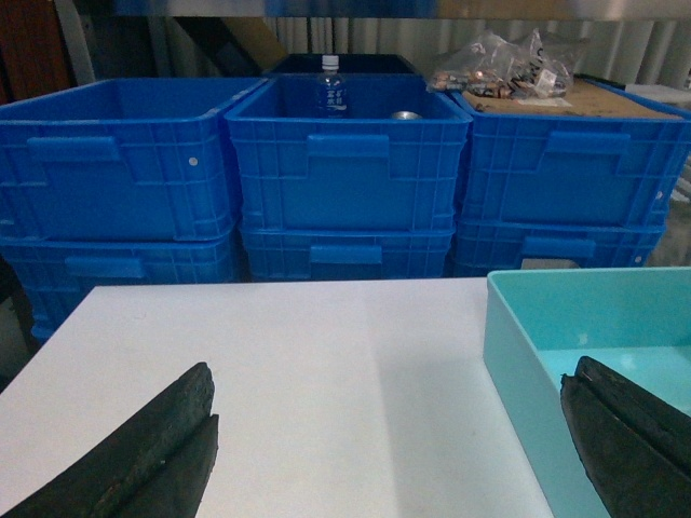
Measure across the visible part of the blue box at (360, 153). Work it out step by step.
True size ~ 28.9 cm
Edges: (238, 153), (459, 153)
Size in the image = 459 - 238 = 221 px
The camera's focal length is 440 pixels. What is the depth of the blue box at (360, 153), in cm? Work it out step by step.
Distance from the camera = focal length * true size / size in the image = 440 * 28.9 / 221 = 57.5 cm
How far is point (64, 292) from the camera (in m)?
0.628
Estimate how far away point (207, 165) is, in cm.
54.0
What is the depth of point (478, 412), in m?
0.407
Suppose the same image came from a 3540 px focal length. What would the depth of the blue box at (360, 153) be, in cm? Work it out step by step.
Distance from the camera = focal length * true size / size in the image = 3540 * 28.9 / 221 = 462.9 cm
